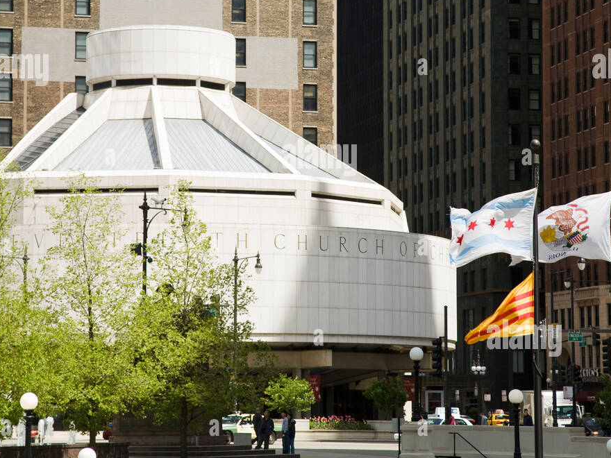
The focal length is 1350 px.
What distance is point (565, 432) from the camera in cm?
4600

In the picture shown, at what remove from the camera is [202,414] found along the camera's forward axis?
49.1 m

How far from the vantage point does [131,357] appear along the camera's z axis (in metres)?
46.6

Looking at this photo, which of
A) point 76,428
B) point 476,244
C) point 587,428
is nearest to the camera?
point 476,244

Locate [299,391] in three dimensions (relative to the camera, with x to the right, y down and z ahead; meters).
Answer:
(-0.30, 8.41, 70.53)

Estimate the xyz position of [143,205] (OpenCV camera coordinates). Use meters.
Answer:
(-6.26, -0.90, 52.34)

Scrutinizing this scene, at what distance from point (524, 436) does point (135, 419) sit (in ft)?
47.8

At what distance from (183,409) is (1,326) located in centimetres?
828

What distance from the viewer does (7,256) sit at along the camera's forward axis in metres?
44.7

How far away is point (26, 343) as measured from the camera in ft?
141

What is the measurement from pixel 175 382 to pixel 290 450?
1005cm

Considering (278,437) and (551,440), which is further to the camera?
(278,437)

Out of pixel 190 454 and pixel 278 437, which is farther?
pixel 278 437

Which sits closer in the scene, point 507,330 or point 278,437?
point 507,330

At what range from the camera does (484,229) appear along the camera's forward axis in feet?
132

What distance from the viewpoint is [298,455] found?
170 ft

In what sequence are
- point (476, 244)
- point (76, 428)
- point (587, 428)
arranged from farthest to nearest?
point (587, 428) > point (76, 428) > point (476, 244)

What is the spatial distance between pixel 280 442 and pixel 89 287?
28.0m

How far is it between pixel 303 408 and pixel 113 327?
25.2m

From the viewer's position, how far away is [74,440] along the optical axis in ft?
210

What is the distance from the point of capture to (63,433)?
77448mm

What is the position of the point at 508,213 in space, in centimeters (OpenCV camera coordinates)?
(605, -46, 4029)

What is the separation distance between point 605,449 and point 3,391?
19423 millimetres
